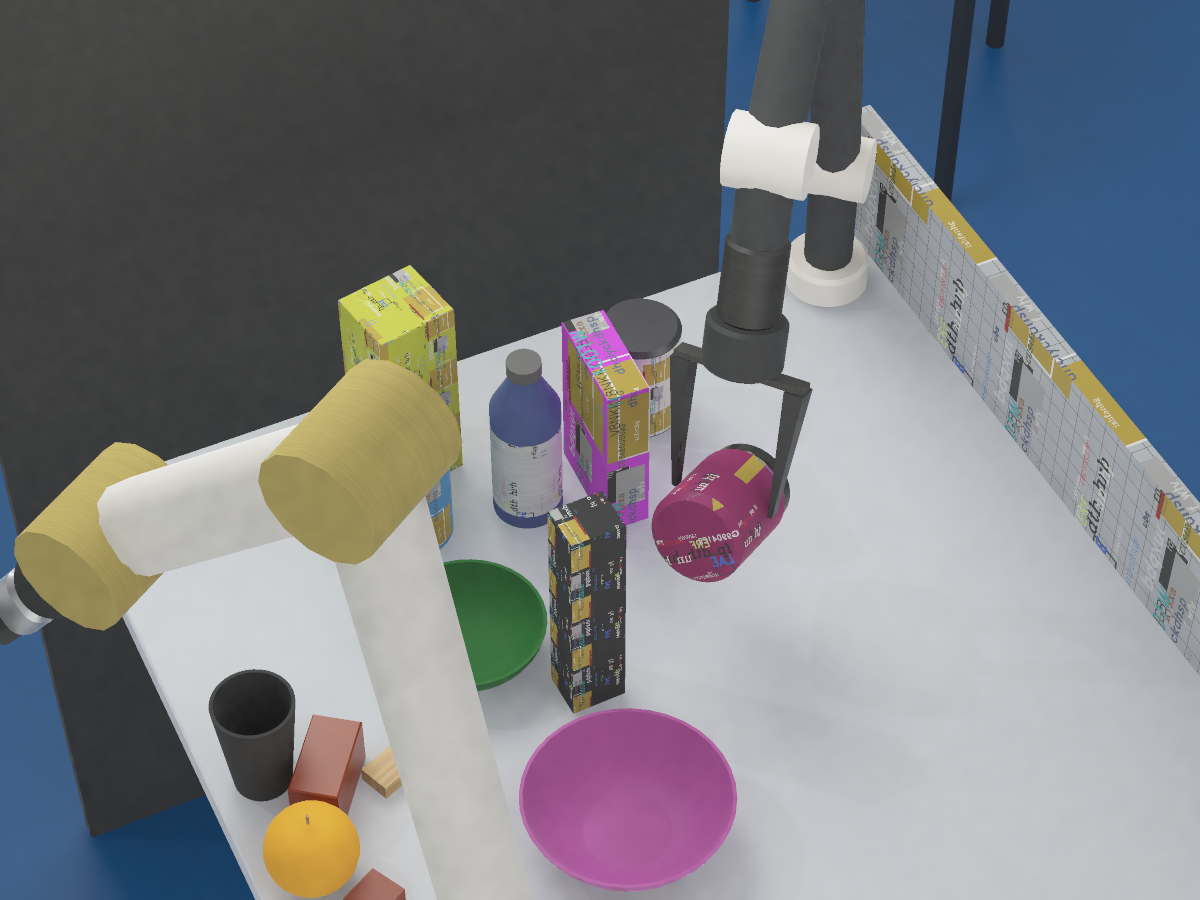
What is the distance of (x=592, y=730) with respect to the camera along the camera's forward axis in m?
2.254

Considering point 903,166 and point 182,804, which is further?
point 182,804

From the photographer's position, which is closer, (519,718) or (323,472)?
(323,472)

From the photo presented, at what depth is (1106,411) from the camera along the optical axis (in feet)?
7.711

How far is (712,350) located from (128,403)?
863 millimetres

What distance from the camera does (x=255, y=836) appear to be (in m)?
2.232

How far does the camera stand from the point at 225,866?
3288 millimetres

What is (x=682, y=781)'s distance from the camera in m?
2.249

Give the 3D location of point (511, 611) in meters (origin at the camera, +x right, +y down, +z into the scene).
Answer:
(-0.074, 0.136, 2.368)

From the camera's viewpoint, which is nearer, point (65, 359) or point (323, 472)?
point (323, 472)

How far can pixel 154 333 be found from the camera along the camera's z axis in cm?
279.9

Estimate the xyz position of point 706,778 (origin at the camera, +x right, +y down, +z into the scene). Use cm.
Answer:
(8.4, 26.0, 223.5)

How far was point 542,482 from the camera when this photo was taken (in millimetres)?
2407

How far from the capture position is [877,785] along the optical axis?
7.428 ft

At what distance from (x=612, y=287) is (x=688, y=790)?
92.9 cm

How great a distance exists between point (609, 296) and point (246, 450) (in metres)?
1.450

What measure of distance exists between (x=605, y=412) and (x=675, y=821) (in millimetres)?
346
